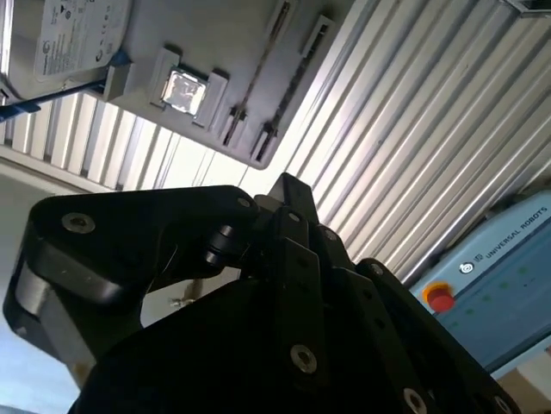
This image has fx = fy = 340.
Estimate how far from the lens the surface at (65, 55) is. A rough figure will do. I'd estimate 23 cm.
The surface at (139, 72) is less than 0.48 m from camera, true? Yep
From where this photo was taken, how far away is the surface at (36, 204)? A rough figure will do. 7 cm or so.
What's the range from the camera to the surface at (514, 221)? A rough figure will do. 38 cm, roughly.
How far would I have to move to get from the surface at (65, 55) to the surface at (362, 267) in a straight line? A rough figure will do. Best guess: 24 cm.
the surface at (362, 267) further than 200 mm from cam Nope
